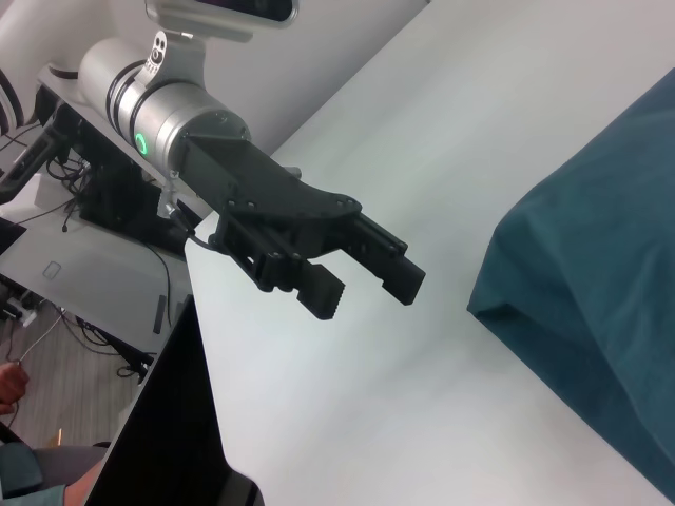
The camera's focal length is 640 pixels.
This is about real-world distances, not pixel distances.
Measured point to point, the spot at pixel column 409, row 336 and the spot at pixel column 347, row 363 are 5.6 centimetres apart.
Of the two, the spot at pixel column 411, row 412 and the spot at pixel column 386, row 319, the farther is the spot at pixel column 386, row 319.
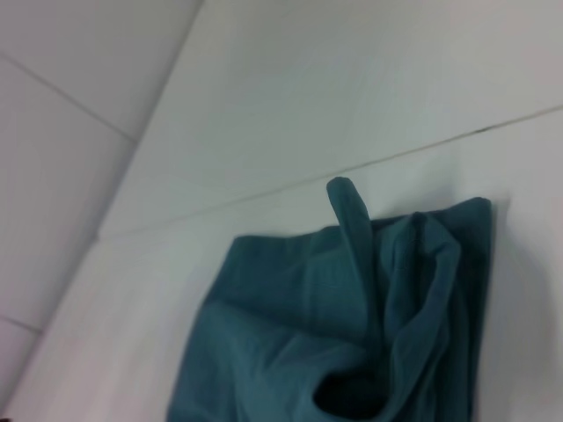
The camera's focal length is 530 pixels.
Measured point to point, the spot at pixel column 509, row 234 and the spot at pixel column 113, row 387 are 46.1 centimetres apart.
Of the two, the spot at pixel column 430, row 171 and the spot at pixel column 383, row 63, the farther is the spot at pixel column 383, row 63.
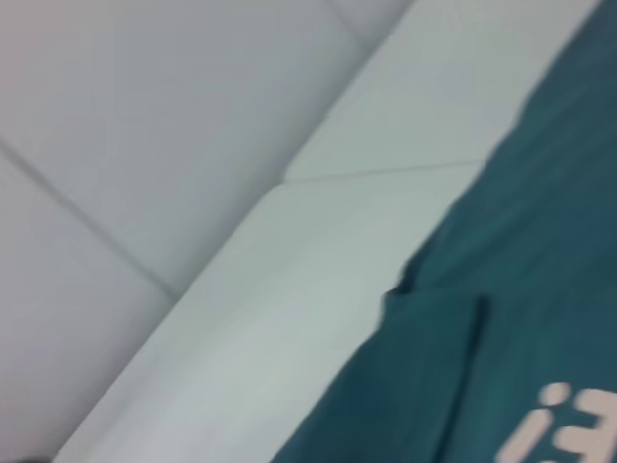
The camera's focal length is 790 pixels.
Measured point to point, the spot at pixel column 395, row 236 and the spot at pixel column 222, row 426 are 20.2 centimetres apart.
Of the two, the spot at pixel column 112, row 322 and the spot at pixel column 345, row 303, the farther is the spot at pixel column 112, row 322.
